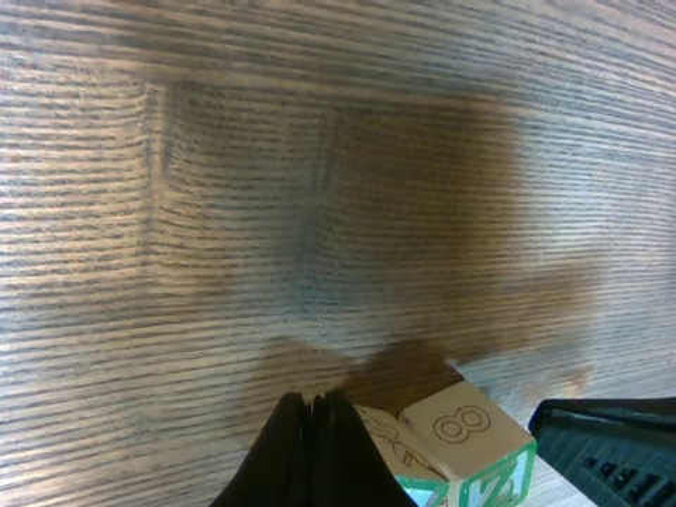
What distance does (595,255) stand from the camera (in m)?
0.17

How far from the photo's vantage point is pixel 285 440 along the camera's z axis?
0.232 ft

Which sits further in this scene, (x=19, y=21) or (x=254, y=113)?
(x=254, y=113)

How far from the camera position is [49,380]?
0.301ft

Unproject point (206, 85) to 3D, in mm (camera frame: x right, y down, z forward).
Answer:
(-25, -32, 86)

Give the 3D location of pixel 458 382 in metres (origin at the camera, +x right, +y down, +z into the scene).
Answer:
(0.042, 0.045, 0.161)

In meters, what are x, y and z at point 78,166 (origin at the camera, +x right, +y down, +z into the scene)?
(-0.047, -0.016, 0.080)

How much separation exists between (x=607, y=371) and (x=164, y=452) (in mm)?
196

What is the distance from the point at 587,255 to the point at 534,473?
0.373 feet

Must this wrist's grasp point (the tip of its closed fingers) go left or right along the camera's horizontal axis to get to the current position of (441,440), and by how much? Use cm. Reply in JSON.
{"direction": "right", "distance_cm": 3.7}

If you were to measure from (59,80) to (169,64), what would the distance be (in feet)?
0.06

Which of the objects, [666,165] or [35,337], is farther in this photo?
[666,165]

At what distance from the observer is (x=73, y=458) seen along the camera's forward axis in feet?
0.33

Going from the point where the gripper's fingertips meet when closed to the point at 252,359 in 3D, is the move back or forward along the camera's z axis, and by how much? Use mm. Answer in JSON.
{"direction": "forward", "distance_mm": 20}

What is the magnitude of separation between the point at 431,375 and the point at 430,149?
0.247 feet

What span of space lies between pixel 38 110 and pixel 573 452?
16.6 cm

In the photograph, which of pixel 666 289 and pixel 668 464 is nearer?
pixel 668 464

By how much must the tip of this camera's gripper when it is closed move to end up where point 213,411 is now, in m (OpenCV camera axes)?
(-0.026, 0.006, 0.020)

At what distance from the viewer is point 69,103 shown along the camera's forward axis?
0.08 meters

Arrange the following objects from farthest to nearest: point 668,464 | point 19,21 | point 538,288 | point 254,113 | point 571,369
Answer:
point 571,369
point 538,288
point 668,464
point 254,113
point 19,21

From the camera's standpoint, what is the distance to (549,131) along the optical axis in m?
0.14

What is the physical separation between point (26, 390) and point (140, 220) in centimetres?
4.3

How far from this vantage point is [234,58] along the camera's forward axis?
0.284 ft

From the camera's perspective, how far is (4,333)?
8.4 cm

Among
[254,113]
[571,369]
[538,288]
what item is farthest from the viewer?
[571,369]

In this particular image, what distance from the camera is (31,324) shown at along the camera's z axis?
0.283ft

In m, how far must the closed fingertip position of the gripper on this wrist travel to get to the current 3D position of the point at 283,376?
0.03
